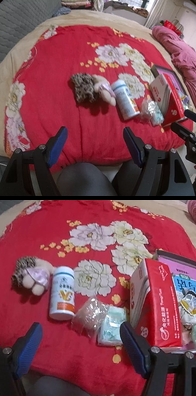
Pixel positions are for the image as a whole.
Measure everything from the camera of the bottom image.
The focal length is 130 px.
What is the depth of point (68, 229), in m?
0.438
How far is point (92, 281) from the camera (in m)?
0.302
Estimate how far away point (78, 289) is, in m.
0.292
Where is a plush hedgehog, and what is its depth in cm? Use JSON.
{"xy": [31, 277], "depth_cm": 24.4}
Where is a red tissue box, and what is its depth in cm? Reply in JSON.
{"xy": [157, 302], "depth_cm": 18.4}
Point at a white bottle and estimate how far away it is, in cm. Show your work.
Position in the image: (63, 293)
Endpoints: (50, 293), (74, 293)
Apparent size = 74 - 50 = 24 px
Actual size ≈ 4.8 cm
Distance from the camera = focal length * actual size / apparent size = 130 * 4.8 / 24 = 26.0 cm
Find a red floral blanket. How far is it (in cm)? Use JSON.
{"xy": [94, 211], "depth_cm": 51.1}
